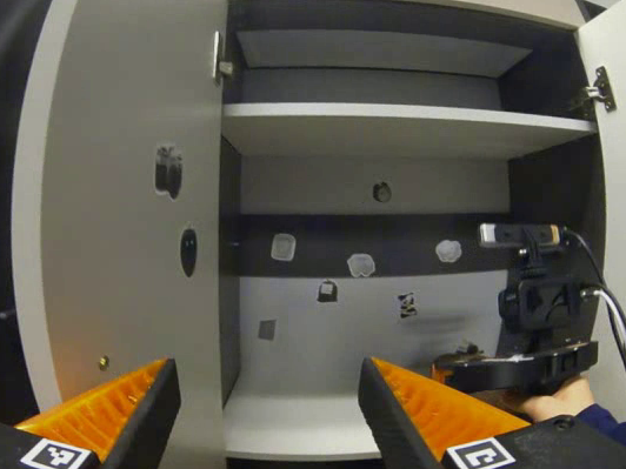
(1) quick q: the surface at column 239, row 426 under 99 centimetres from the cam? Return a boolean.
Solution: True
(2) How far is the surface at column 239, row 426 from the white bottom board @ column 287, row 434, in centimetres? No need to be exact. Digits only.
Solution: 7
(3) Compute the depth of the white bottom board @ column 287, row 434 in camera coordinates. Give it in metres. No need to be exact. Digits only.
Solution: 0.43
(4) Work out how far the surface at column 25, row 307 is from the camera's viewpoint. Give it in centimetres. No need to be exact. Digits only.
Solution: 10
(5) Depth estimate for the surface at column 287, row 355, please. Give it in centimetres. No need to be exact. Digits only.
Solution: 62
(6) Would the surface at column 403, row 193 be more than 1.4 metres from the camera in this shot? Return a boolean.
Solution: False
